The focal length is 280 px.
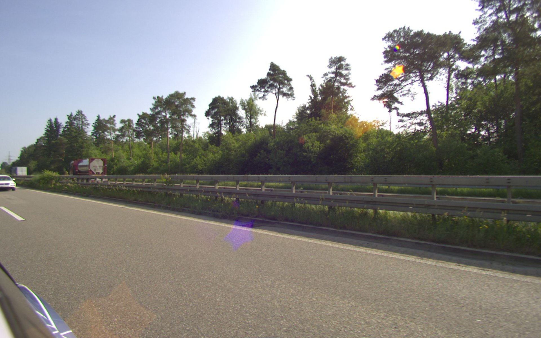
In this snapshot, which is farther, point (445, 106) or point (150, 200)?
point (445, 106)

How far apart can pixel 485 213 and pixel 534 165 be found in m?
27.3

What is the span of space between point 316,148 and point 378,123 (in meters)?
14.4

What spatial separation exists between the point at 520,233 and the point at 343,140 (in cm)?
3171

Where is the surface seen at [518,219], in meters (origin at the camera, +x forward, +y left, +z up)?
(4.74, -4.24, -0.84)

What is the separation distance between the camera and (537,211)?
16.6ft

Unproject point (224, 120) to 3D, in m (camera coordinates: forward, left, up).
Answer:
(69.85, 10.26, 11.34)

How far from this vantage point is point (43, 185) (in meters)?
28.4

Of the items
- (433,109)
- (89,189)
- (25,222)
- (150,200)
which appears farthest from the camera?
(433,109)

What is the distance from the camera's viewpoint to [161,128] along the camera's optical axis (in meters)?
61.7

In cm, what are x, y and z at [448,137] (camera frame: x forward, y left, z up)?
(3543, -2296, 370)

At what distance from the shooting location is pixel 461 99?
43997mm

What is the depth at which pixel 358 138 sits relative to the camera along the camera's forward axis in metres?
36.1

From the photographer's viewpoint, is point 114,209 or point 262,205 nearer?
point 262,205

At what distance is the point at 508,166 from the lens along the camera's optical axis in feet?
85.3

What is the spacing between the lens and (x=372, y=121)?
45071 mm

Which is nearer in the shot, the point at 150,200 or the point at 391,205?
the point at 391,205

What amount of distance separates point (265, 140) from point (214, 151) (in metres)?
17.8

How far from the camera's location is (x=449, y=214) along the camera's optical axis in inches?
213

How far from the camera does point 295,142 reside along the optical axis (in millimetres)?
38568

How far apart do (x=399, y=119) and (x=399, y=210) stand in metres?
30.3

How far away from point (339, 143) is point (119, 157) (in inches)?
2568

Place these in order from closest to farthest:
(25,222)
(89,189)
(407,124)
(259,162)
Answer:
(25,222) < (89,189) < (407,124) < (259,162)
